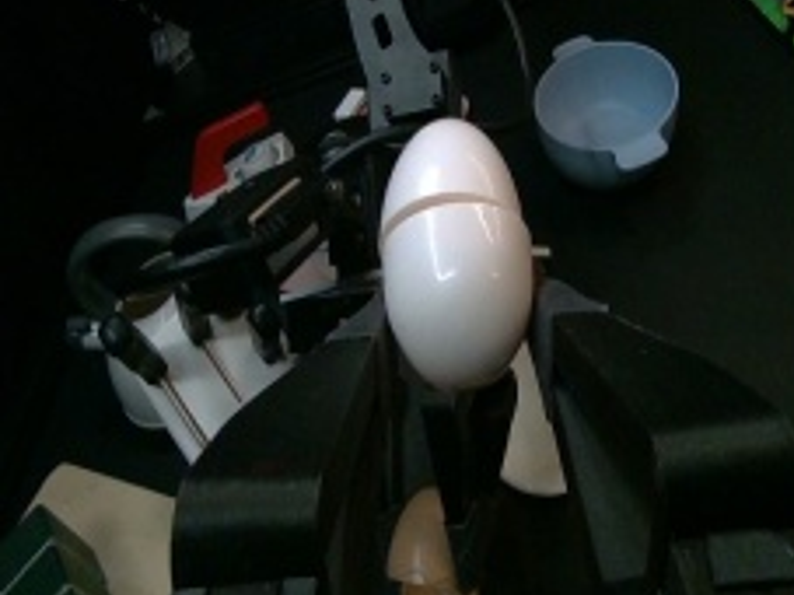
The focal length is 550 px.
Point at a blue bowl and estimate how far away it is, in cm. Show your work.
Position in the image: (603, 103)
Edge pixels: (588, 187), (618, 39)
Apparent span = sqrt((618 - 588)^2 + (187 - 39)^2) = 151 px
Physical span: about 13.7 cm
Depth = focal length * physical span / apparent span = 550 * 13.7 / 151 = 49.9 cm
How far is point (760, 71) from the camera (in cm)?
52.2
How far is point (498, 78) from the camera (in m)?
0.615
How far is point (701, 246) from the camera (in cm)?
42.5
